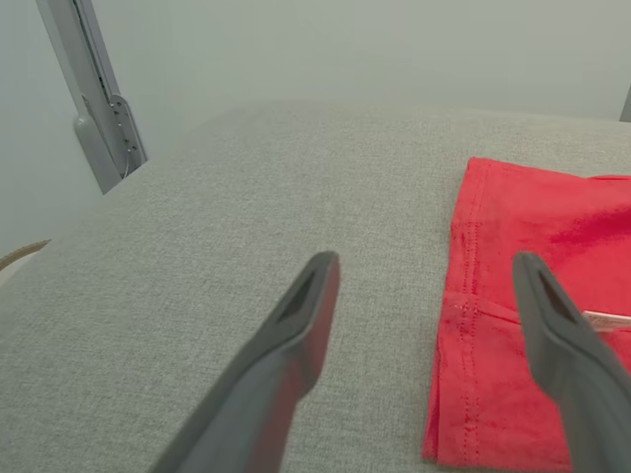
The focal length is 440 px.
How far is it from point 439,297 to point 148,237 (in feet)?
0.66

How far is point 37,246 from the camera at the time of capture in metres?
0.70

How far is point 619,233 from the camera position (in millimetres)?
249

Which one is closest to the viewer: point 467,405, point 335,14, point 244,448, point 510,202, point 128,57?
point 244,448

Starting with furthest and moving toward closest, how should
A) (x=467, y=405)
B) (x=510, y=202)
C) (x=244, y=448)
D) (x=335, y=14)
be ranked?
(x=335, y=14), (x=510, y=202), (x=467, y=405), (x=244, y=448)

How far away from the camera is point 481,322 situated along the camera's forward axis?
198 millimetres

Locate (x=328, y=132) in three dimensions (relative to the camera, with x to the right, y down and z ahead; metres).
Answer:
(0.014, -0.101, 0.430)

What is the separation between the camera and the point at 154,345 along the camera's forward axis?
0.25m

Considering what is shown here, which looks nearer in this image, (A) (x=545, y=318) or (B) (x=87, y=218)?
(A) (x=545, y=318)

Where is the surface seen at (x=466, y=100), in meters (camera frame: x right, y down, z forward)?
(0.272, -0.249, 0.754)

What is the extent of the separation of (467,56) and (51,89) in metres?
0.67

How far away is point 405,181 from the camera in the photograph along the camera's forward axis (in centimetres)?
33.7

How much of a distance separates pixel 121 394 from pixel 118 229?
145 millimetres

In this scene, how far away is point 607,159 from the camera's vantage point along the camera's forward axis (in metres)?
0.34

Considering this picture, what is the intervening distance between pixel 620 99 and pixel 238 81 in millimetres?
701

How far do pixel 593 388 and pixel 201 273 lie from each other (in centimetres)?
24.8

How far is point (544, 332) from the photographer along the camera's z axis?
0.242 ft

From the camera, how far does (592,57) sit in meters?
0.65

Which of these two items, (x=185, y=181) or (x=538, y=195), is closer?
(x=538, y=195)

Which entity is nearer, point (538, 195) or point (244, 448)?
point (244, 448)

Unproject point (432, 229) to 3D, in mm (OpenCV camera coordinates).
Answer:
(79, -5, 286)

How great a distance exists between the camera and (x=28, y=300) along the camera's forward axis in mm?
293

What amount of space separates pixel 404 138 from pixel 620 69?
52.9 centimetres
